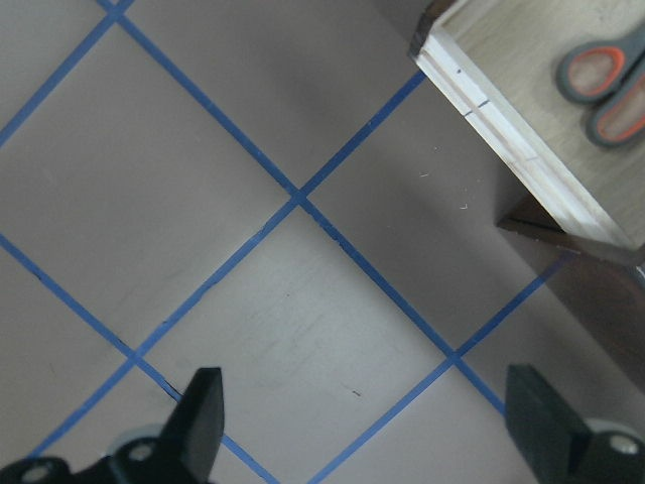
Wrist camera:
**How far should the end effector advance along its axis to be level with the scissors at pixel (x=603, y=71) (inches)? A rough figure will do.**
About 8 inches along the axis.

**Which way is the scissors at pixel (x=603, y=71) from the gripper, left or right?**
That's right.

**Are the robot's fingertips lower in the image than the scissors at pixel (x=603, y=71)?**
Yes.

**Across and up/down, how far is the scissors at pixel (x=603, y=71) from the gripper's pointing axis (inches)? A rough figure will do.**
Shift 7 inches to the right and 6 inches up.

